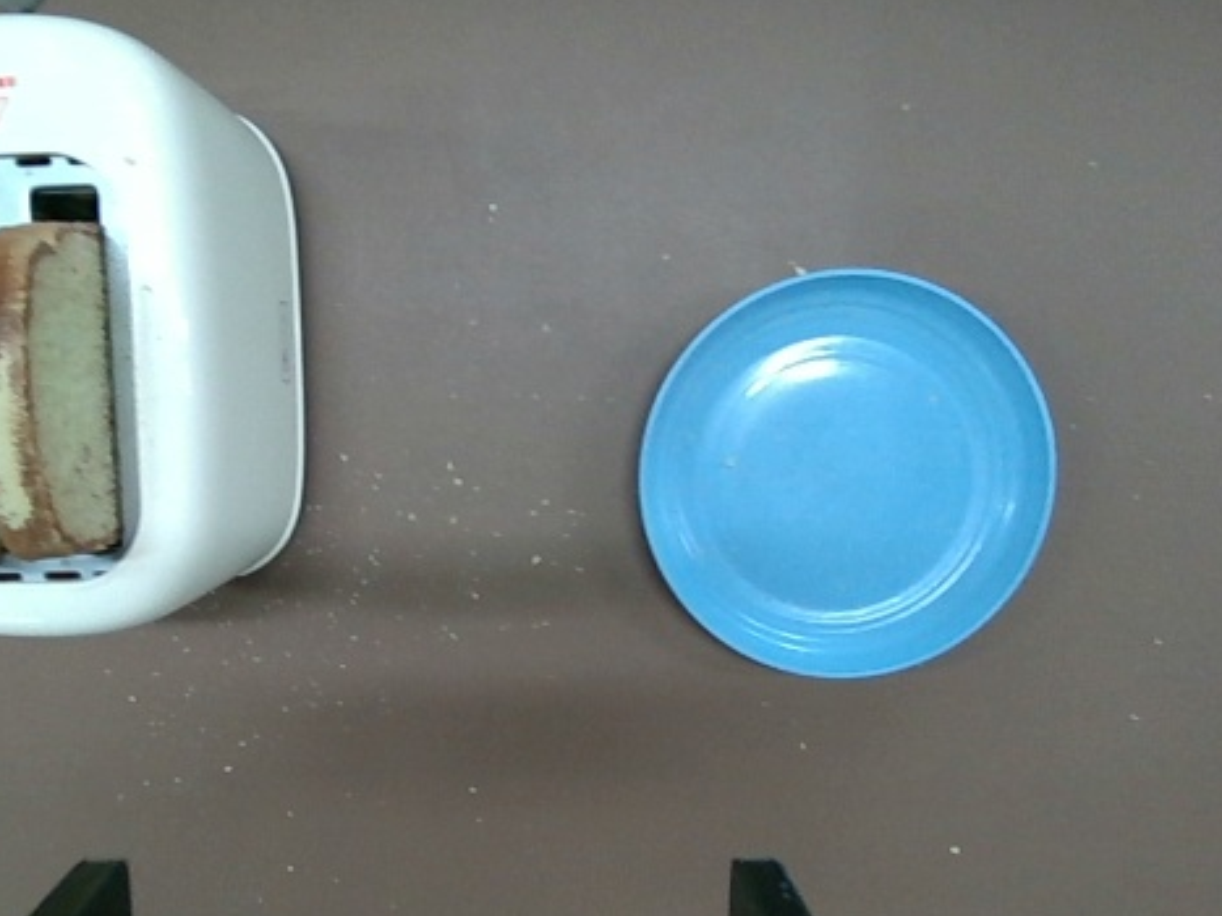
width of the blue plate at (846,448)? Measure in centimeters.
Around 19.8 centimeters
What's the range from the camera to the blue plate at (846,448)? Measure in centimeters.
Around 50.3 centimeters
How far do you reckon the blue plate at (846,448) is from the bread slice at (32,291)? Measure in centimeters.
Around 37.5 centimeters
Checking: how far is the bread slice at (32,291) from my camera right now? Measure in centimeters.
Around 28.9 centimeters
